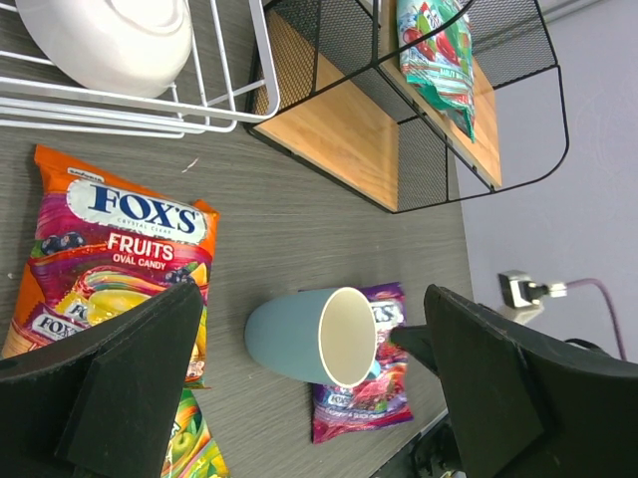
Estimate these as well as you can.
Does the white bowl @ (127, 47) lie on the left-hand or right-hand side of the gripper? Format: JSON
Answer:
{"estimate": "left"}
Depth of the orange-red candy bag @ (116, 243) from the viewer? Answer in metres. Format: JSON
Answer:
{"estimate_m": 0.253}
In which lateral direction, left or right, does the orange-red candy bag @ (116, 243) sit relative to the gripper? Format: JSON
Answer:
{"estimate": "left"}
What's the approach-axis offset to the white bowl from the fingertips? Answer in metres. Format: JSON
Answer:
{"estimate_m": 0.168}
